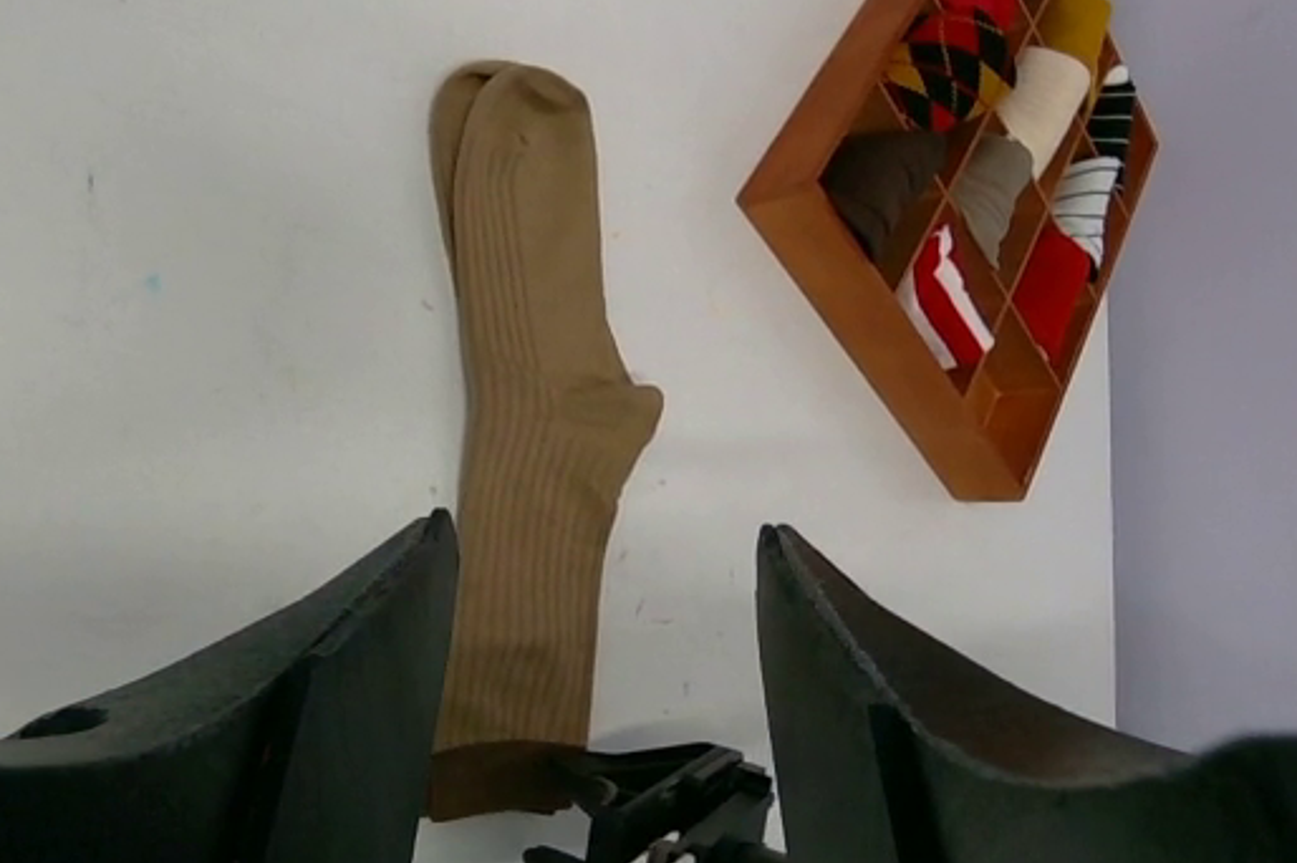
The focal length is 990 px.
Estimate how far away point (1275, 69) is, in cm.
73.9
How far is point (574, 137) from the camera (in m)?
0.441
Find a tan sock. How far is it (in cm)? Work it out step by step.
Position in the image: (558, 420)
Edge pixels: (545, 71), (545, 808)
Apparent span = 808 - 71 = 737 px
Physical span ~ 32.0 cm
Distance from the camera = focal length * physical span / apparent span = 990 * 32.0 / 737 = 43.0 cm
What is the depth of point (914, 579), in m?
0.613
